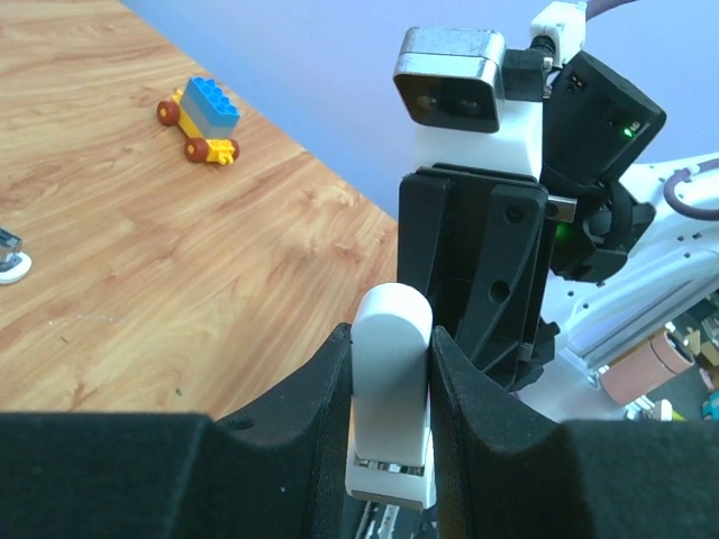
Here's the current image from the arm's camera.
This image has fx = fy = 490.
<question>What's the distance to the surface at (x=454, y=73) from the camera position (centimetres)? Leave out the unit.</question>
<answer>18.1</answer>
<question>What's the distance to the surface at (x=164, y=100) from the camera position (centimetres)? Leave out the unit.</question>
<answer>63.6</answer>
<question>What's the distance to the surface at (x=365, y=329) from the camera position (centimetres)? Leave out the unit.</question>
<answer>13.0</answer>
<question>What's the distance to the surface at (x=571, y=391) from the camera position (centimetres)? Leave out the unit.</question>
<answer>72.0</answer>
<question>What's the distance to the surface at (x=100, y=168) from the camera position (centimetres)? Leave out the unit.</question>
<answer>49.5</answer>
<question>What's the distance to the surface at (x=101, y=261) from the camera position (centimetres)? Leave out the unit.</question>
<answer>42.5</answer>
